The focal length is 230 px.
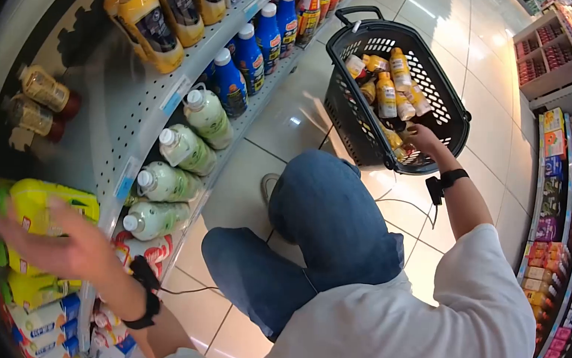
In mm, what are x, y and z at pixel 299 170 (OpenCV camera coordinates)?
(22, -14, 375)

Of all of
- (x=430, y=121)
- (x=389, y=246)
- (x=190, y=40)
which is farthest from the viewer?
(x=430, y=121)

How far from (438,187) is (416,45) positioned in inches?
19.64

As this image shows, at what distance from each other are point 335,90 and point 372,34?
0.868 ft

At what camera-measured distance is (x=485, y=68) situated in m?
1.066

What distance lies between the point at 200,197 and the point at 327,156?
0.456m

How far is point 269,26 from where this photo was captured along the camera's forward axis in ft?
1.696

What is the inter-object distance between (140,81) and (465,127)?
0.874 meters

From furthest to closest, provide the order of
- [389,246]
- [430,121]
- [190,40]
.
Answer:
[430,121] > [389,246] > [190,40]

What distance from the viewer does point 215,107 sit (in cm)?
46.9

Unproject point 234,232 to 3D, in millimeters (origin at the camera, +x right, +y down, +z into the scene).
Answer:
(-155, 157, 663)

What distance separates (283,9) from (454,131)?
65.5 centimetres

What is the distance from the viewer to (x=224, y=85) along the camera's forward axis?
52.6 cm

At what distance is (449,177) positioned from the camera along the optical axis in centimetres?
39.3

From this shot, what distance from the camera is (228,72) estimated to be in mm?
495

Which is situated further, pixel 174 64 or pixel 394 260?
pixel 394 260

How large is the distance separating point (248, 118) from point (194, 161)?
0.278 m

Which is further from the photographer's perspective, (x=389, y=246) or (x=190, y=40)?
(x=389, y=246)

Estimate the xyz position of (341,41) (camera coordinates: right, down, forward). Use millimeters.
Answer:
(147, -384, 548)

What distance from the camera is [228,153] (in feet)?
2.400

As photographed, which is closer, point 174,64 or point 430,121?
point 174,64

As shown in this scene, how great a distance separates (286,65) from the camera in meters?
0.754

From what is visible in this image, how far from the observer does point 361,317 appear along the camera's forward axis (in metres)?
0.247
